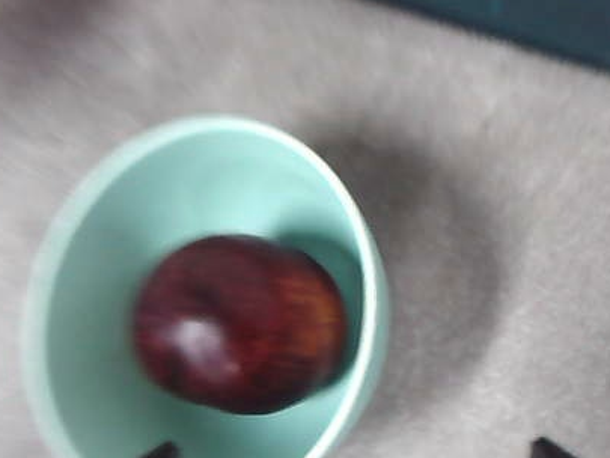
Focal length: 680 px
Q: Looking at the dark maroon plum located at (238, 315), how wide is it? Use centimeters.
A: Best guess: 6.6cm.
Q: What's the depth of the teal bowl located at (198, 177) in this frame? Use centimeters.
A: Somewhere near 22.4cm.
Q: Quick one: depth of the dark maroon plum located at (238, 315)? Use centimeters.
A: It's about 19.8cm away.
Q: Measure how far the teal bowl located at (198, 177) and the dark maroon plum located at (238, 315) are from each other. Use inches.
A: That's roughly 2.2in.
